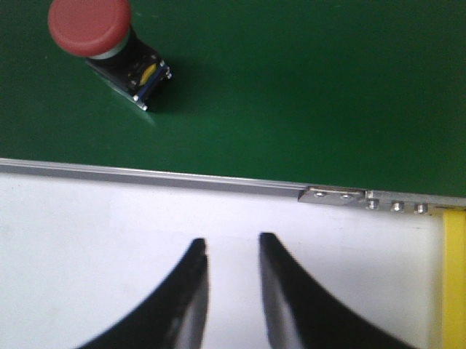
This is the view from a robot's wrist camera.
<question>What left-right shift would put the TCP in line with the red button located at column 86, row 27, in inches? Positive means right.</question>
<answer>-2.6</answer>
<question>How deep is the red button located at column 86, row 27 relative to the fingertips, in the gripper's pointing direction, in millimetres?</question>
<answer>72</answer>
